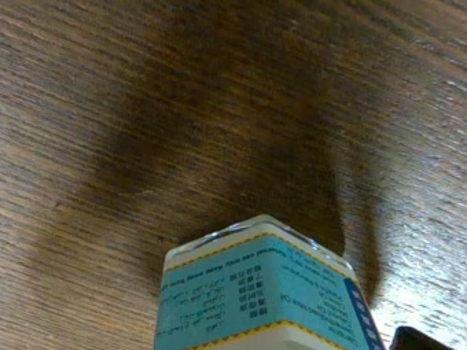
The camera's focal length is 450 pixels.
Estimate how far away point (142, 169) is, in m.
0.09
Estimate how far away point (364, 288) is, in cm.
10.1
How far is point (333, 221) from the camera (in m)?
0.09
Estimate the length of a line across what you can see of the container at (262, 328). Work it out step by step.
Physical span ≈ 3.7 cm
Opposite edges: (157, 328), (375, 328)
Apparent span = 375 - 157 = 218 px
